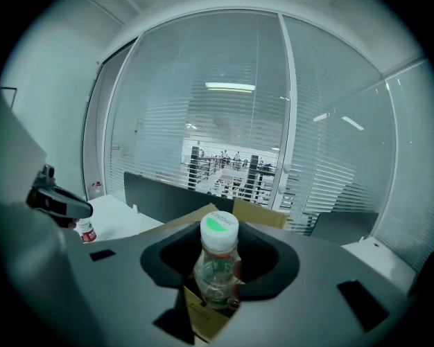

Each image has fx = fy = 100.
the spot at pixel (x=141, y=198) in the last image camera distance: 54 cm
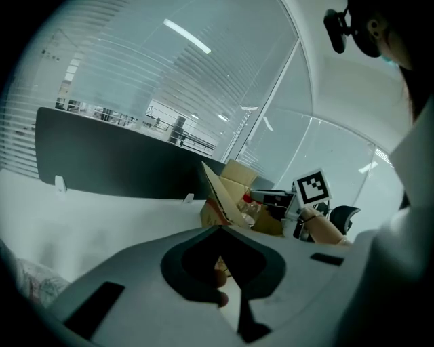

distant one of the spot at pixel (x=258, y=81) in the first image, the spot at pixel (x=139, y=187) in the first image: The spot at pixel (x=139, y=187) in the first image
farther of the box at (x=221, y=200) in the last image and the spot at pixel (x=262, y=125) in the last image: The spot at pixel (x=262, y=125) in the last image
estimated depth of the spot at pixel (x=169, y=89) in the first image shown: 47 cm
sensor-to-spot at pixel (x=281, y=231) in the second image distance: 29 cm
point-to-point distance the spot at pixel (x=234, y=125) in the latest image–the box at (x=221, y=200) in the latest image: 47 cm
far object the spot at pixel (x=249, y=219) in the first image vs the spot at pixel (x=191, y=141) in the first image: The spot at pixel (x=191, y=141) in the first image
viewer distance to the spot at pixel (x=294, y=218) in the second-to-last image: 42 cm
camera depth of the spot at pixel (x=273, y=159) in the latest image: 98 cm
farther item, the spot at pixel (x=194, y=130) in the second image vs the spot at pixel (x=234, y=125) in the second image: The spot at pixel (x=234, y=125) in the second image
